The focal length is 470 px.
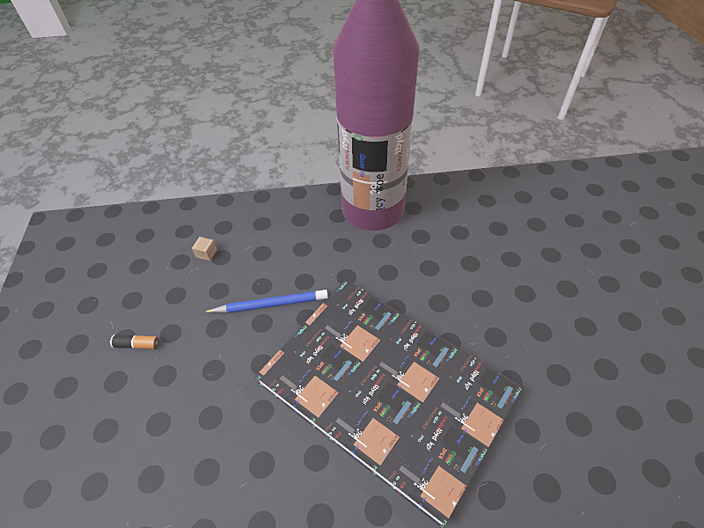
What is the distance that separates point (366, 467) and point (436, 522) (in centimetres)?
7.8

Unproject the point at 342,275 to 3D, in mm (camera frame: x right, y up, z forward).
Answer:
(-12, -14, 589)

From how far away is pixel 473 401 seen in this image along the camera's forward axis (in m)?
0.468

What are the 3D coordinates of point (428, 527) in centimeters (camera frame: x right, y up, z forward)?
(6.8, -23.6, 41.8)

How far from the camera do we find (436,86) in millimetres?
2206

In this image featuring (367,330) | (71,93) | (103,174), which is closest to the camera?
(367,330)

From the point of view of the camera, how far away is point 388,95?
47.1 cm

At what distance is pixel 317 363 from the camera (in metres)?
0.497

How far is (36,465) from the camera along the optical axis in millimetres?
458

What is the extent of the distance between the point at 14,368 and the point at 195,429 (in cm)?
22.9

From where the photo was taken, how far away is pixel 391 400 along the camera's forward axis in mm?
471

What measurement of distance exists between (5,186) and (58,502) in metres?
1.872

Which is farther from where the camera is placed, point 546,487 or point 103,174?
point 103,174

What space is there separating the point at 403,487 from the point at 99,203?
1.750 meters

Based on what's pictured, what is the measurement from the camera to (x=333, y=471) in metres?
0.448

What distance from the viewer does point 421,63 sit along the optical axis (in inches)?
91.75

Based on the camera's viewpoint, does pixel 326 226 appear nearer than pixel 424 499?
No
